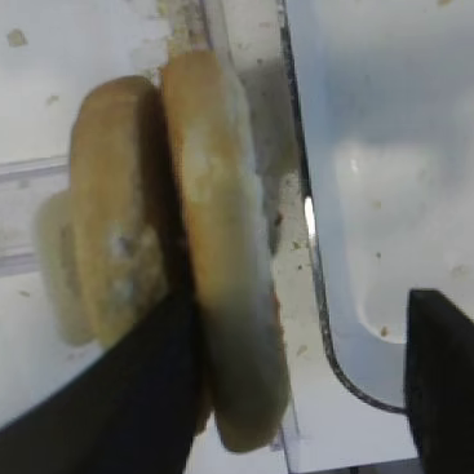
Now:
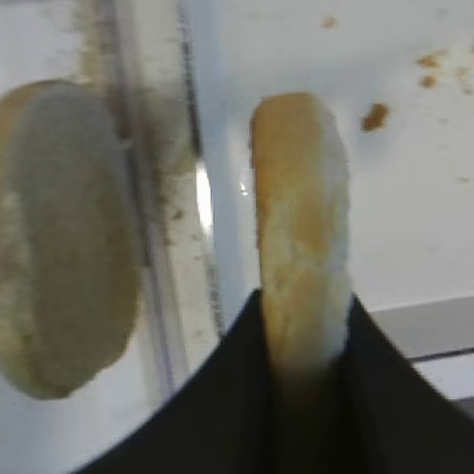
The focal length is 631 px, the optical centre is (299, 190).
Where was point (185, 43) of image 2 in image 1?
[285, 28]
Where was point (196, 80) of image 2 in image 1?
[295, 71]
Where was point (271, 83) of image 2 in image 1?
[378, 71]
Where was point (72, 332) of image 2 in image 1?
hidden
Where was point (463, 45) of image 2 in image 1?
out of view
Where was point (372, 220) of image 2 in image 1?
out of view
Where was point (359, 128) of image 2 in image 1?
out of view
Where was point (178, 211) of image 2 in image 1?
[278, 216]
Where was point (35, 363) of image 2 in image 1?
hidden
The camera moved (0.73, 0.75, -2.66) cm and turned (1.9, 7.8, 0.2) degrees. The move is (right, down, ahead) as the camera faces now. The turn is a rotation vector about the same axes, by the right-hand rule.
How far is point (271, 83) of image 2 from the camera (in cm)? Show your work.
In image 1: (378, 71)
Lens distortion: small
With the camera's turn undone = (378, 71) rotated by (-1.9, -7.8, -0.2) degrees = (291, 93)
Shift in x = 291 - 271 = 20 px
Pixels from centre = 291 - 299 = -8 px
Depth = (focal length · move right - pixels from centre · move ahead) / shift = (631 · 0.73 - (-8) · (-2.66)) / 20 = (460.63 - 21.28) / 20 = 439.35 / 20 = 22.0 cm
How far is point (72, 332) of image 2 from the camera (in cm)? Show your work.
In image 1: hidden, so can't triangulate
Depth ≈ 16.0 cm
